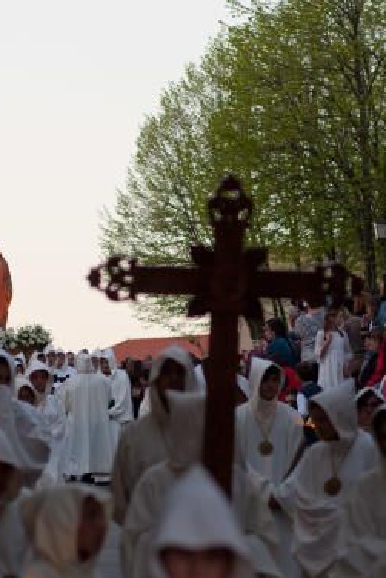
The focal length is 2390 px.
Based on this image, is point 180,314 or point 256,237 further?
point 180,314

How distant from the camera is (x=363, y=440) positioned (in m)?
13.7

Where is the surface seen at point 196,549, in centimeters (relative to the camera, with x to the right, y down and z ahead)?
(1, 65, 595)

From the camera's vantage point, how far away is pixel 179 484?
616 centimetres

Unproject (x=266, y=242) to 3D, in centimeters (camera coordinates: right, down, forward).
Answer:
(173, -110, 5590)

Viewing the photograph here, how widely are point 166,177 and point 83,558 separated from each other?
202ft

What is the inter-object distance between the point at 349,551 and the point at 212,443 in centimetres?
171

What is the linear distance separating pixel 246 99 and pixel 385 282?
22.1 meters

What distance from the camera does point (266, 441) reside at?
52.1 feet

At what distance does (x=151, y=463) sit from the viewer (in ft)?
43.1

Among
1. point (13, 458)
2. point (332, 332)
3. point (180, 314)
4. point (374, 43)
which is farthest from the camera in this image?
point (180, 314)

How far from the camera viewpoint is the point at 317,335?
31.0m

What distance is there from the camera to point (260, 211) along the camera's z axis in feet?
177

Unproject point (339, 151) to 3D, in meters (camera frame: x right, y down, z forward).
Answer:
(3.25, -3.06, 53.01)

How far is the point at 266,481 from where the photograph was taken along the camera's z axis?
50.2ft

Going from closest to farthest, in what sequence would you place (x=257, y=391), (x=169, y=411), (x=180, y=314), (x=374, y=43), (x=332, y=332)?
(x=169, y=411) → (x=257, y=391) → (x=332, y=332) → (x=374, y=43) → (x=180, y=314)

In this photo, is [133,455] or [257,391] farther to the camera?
[257,391]

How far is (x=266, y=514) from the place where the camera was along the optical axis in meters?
12.1

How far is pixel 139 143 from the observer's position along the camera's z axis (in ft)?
236

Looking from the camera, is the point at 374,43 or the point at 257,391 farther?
the point at 374,43

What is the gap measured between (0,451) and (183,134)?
199 ft

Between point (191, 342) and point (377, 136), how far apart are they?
24851 mm

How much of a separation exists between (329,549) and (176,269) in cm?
374
